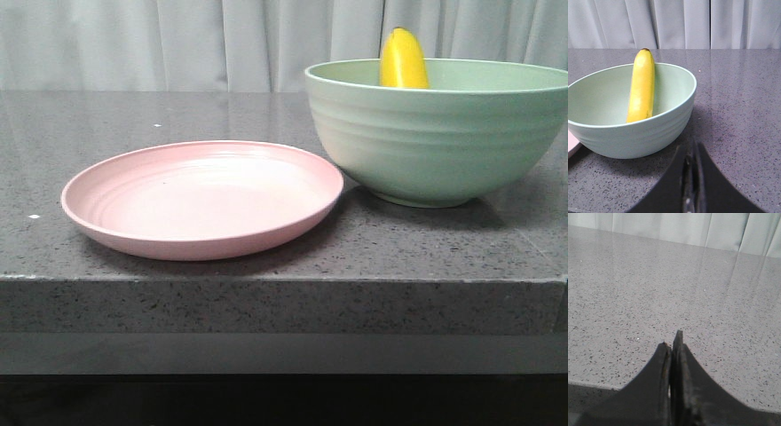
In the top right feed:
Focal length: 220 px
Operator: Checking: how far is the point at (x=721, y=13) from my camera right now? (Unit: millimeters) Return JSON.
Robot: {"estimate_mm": 698}
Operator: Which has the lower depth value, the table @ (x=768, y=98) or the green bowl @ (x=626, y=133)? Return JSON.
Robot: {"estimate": "green bowl"}
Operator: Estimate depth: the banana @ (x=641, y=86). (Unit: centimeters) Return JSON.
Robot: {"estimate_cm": 35.8}
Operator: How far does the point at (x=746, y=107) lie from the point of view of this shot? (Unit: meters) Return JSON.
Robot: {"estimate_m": 0.427}
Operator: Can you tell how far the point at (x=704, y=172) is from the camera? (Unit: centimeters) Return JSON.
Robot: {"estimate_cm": 8.4}
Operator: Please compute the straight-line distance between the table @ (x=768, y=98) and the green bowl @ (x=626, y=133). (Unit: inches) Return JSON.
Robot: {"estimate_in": 12.7}
